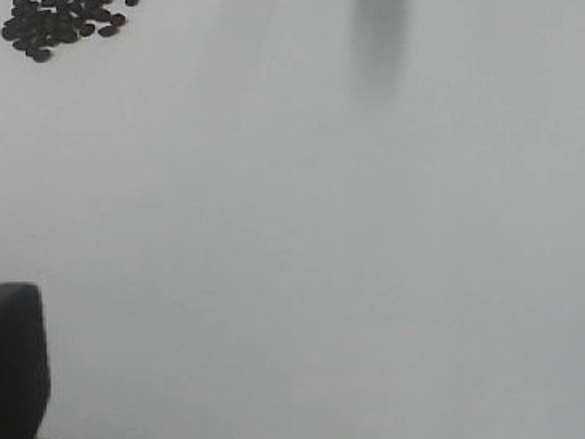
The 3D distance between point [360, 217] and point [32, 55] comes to 23cm.
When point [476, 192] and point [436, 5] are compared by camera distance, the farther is point [436, 5].
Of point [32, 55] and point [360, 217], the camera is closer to point [360, 217].
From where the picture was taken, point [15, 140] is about 46cm away.
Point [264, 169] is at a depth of 43cm.
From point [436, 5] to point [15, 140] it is 26cm.
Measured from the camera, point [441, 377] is 36cm away.
